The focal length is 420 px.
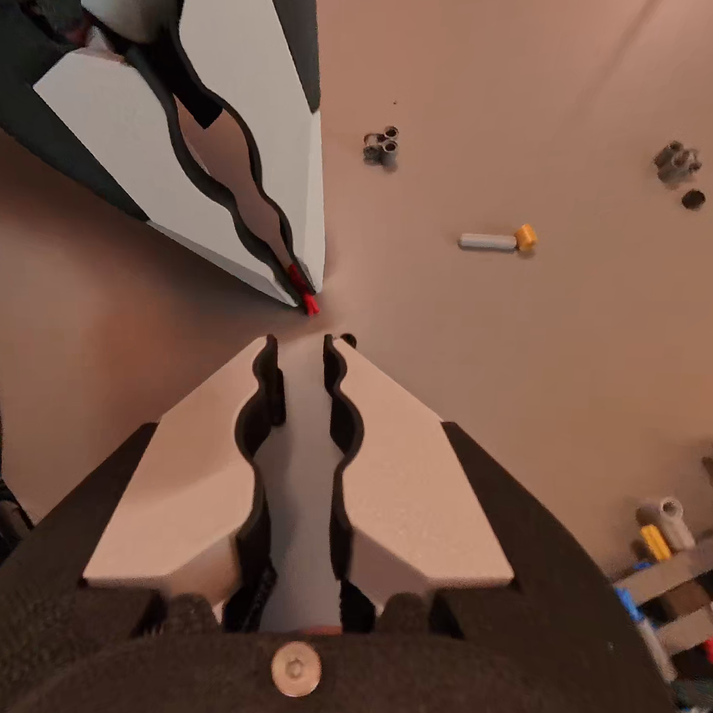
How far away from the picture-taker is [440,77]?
224 millimetres

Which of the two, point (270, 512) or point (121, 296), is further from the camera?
point (121, 296)

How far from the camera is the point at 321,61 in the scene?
0.22 m

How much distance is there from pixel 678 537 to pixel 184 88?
212 mm

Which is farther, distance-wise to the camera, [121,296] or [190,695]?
[121,296]

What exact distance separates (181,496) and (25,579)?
2.5cm

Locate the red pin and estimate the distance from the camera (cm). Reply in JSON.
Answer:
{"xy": [308, 303], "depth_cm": 17.1}

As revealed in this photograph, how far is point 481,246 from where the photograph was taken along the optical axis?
0.626ft

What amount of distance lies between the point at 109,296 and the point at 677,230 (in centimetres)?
24.6

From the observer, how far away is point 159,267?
0.567ft

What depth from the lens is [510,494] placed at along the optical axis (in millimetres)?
80

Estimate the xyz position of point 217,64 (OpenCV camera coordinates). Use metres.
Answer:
(-0.037, -0.076, 0.109)

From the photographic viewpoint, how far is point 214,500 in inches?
2.79

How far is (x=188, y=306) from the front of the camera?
168mm

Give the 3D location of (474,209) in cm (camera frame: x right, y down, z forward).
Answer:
(5.0, -6.5, 19.9)

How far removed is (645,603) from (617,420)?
0.06m

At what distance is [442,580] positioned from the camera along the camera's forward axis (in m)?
0.06
